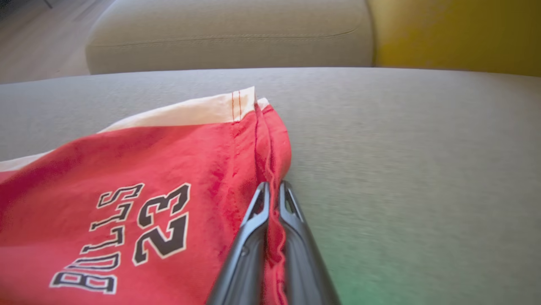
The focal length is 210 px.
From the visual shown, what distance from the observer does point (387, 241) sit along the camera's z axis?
11.5cm

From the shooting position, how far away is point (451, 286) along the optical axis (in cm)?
10.0

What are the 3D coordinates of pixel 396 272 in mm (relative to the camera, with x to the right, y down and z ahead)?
(65, 54, 107)

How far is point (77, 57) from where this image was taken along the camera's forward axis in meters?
1.179

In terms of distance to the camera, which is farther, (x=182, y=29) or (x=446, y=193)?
(x=182, y=29)

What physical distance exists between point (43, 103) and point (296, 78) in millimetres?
327

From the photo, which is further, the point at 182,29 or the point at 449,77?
the point at 182,29

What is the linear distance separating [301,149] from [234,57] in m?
0.293

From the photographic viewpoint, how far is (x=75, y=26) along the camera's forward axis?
144.9 cm

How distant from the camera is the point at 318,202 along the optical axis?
0.132 metres

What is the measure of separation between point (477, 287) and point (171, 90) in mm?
286

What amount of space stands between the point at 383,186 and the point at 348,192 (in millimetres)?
22

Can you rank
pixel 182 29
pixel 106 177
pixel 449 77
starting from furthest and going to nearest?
pixel 182 29 > pixel 449 77 > pixel 106 177

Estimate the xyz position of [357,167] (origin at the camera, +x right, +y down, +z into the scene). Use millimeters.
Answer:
(59, -2, 141)

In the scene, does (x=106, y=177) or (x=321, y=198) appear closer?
(x=321, y=198)

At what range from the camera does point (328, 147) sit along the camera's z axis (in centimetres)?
15.3

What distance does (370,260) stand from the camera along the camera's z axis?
0.364ft

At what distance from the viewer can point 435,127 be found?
0.498ft

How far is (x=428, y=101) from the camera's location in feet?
0.550

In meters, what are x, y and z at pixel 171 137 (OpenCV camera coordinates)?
(-0.078, -0.025, 0.165)

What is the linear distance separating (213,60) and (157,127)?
0.264 metres

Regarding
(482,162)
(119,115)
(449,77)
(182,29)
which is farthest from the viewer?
(182,29)

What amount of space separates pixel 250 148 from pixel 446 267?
128mm
